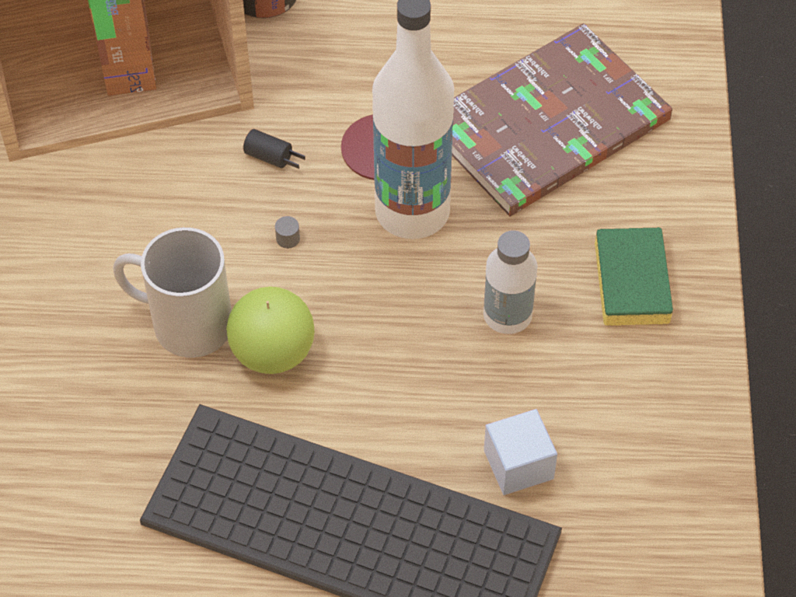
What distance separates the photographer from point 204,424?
1.707 m

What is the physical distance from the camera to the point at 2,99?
5.971ft

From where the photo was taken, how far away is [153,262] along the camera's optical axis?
68.13 inches

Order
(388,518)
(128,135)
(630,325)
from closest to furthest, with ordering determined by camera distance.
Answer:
(388,518) → (630,325) → (128,135)

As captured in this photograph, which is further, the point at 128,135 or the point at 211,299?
the point at 128,135

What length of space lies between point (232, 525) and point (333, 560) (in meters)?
0.097

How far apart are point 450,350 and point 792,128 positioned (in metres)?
1.473

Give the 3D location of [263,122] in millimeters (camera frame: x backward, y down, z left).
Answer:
(-1927, -184, 141)

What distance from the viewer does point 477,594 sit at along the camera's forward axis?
1612 millimetres

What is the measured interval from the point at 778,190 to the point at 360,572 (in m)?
1.579

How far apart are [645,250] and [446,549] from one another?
37.7 centimetres

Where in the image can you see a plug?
(270, 149)

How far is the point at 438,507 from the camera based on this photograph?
5.444 feet

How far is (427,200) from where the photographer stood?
1.795 meters

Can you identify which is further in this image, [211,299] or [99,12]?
[99,12]

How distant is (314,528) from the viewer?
1649 millimetres

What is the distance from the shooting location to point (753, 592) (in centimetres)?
163.1

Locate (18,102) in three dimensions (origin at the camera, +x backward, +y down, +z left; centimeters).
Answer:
(-192.6, -20.5, 39.7)

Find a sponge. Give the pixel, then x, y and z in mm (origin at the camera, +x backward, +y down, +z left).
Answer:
[633, 276], at (-1789, -22, -229)
